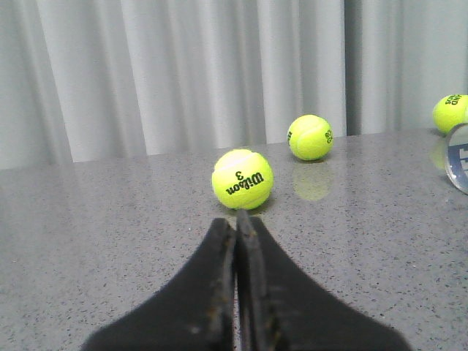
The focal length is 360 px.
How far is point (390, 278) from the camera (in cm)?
26.4
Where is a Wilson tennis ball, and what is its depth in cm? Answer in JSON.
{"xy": [241, 179], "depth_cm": 37.0}
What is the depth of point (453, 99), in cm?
56.2
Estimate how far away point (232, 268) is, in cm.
10.2
